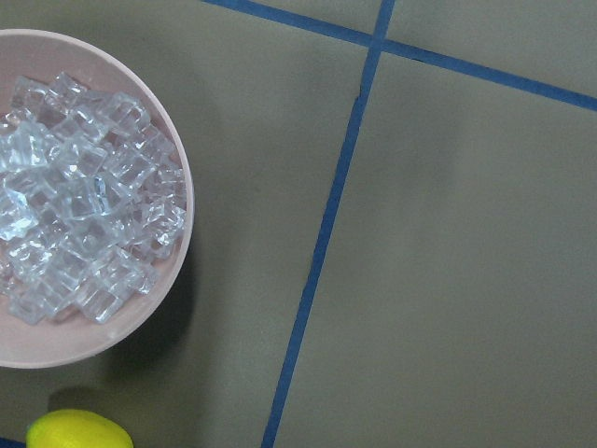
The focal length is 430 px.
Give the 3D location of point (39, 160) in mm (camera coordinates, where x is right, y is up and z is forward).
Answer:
(-174, 42, 288)

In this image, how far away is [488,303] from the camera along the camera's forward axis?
362 millimetres

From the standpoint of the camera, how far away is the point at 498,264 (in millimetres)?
361

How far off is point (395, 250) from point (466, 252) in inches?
2.36

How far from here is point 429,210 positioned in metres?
0.357

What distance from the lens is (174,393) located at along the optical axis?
1.189 ft

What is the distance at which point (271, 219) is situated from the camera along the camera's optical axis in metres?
0.356

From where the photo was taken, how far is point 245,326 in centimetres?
36.0

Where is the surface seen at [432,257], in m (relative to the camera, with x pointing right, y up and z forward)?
(0.111, -0.029, 0.360)

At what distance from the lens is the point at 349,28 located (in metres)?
0.348

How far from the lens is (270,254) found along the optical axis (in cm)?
35.7

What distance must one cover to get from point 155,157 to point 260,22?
14.4cm

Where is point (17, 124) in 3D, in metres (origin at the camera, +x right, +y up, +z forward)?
(-0.198, 0.069, 0.302)

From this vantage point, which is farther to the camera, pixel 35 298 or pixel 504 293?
pixel 504 293

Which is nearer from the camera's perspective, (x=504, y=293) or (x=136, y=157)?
(x=136, y=157)

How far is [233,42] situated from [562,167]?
28.8cm

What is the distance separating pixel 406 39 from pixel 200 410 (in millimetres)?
351

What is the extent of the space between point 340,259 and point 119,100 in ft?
0.669

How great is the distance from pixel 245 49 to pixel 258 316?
0.219 m

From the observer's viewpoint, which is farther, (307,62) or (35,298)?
(307,62)

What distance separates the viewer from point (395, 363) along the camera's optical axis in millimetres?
364
